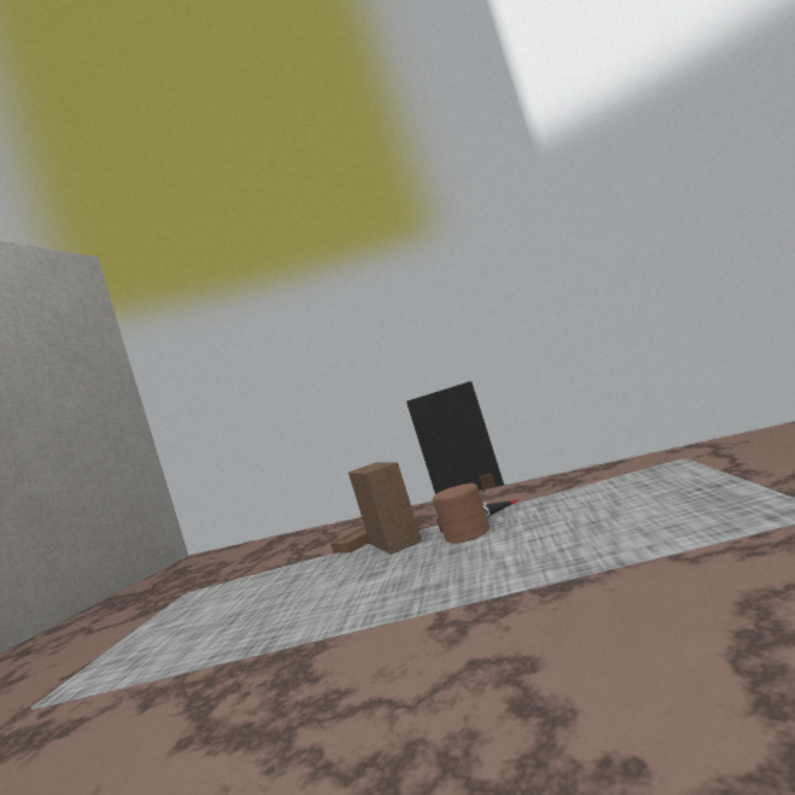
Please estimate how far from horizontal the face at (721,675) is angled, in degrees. 0
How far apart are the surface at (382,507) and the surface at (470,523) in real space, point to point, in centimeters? 9.3
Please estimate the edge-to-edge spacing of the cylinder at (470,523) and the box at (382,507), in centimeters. 2.9
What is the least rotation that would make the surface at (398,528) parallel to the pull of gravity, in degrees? 0
